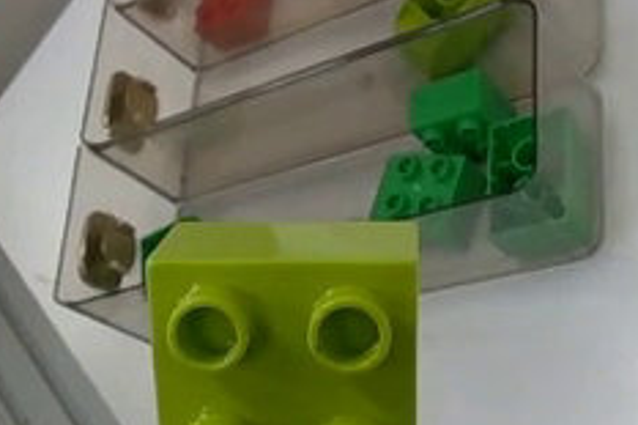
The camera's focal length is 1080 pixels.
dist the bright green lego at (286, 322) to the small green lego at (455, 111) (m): 0.313
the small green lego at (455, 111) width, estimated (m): 0.035
